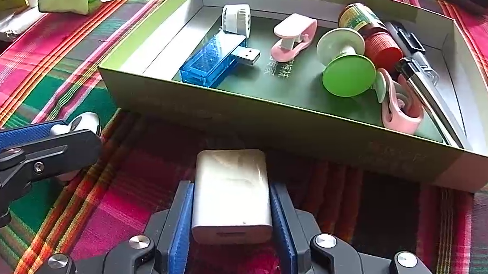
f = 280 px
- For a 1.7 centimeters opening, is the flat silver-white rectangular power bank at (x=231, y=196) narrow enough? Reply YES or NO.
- NO
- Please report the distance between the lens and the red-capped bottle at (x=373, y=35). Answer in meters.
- Around 0.160 meters
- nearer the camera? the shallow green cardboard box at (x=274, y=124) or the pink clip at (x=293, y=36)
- The shallow green cardboard box
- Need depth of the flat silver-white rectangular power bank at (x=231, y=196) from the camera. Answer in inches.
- Around 4.2 inches
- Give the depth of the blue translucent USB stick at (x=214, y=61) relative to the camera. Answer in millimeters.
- Around 172 millimeters
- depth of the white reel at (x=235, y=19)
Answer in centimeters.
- Around 19.1 centimeters
